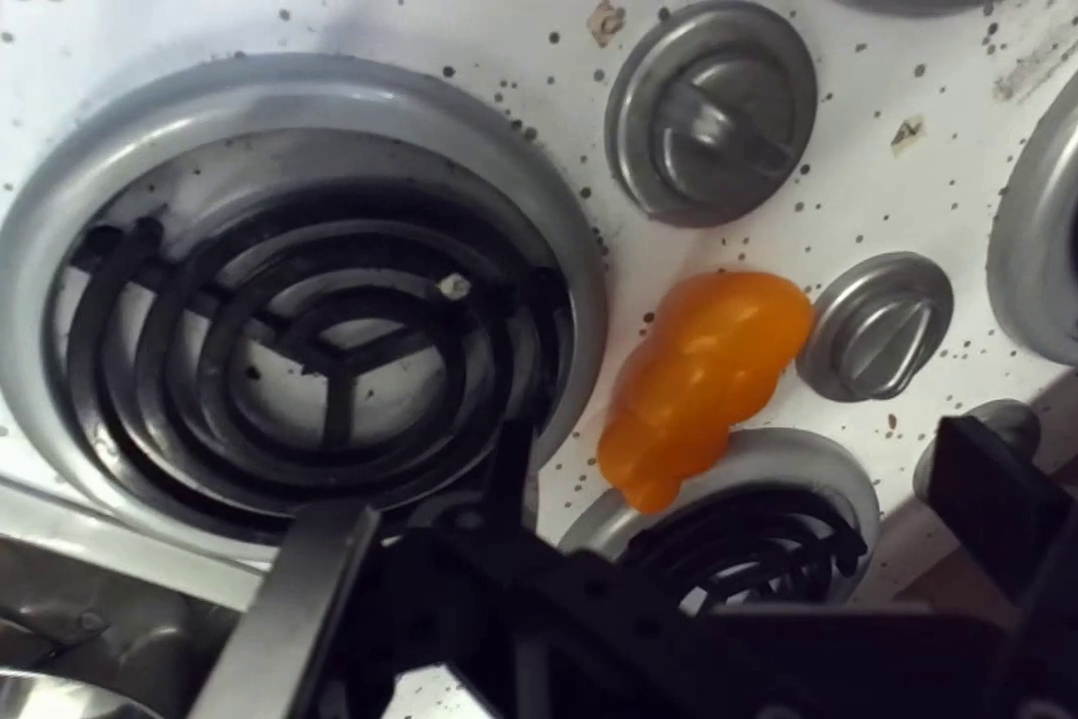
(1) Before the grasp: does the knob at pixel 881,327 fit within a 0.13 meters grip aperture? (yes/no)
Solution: Yes.
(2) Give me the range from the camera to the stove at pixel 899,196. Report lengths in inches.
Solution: 8.2 inches.
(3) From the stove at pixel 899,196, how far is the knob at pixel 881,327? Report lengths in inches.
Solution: 1.5 inches.
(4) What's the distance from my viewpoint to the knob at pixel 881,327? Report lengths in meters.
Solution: 0.222 meters.
